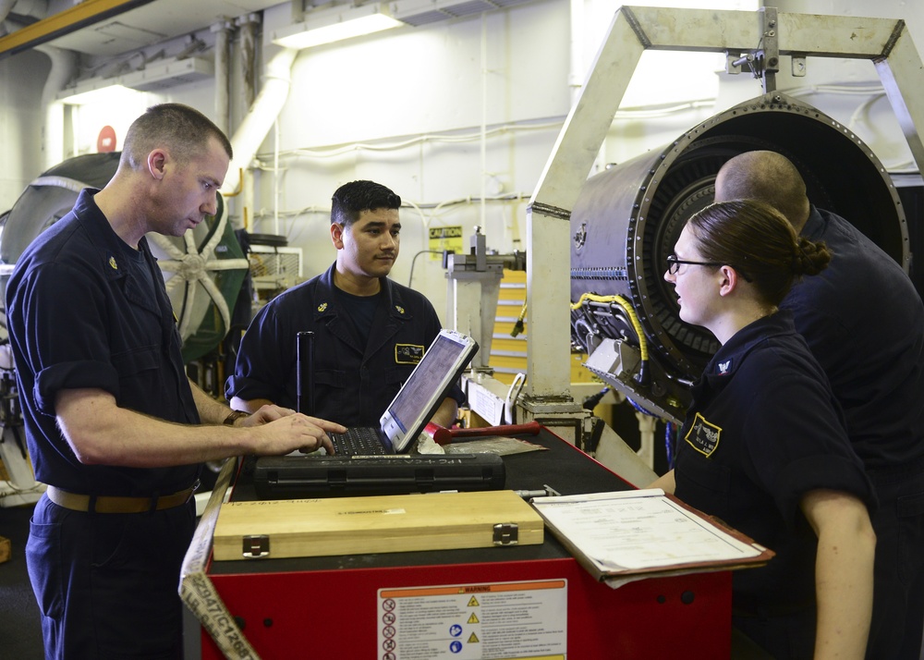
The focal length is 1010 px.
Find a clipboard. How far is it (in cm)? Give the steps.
Location: (646, 536)
Edges: (537, 510), (773, 555)
Apparent size = √((773 − 537)² + (555 − 510)²) = 240 px
True size ≈ 36.8 cm
Distance = focal length × true size ÷ apparent size = 1010 × 36.8 ÷ 240 = 154.9 cm
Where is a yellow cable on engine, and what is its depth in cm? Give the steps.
Location: (627, 311)
Edges: (584, 293), (647, 341)
Apparent size = √((647 − 584)² + (341 − 293)²) = 79 px
True size ≈ 22.7 cm
Distance = focal length × true size ÷ apparent size = 1010 × 22.7 ÷ 79 = 290.2 cm
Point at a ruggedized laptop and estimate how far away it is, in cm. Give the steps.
Location: (412, 400)
Edges: (360, 454), (471, 339)
Apparent size = √((471 − 360)² + (454 − 339)²) = 160 px
True size ≈ 31.0 cm
Distance = focal length × true size ÷ apparent size = 1010 × 31.0 ÷ 160 = 195.7 cm
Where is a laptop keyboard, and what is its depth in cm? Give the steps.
Location: (358, 442)
Edges: (331, 441), (382, 444)
Apparent size = √((382 − 331)² + (444 − 441)²) = 51 px
True size ≈ 10.2 cm
Distance = focal length × true size ÷ apparent size = 1010 × 10.2 ÷ 51 = 202.0 cm
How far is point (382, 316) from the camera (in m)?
2.781
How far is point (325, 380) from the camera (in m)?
2.674
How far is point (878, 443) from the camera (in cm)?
223.1
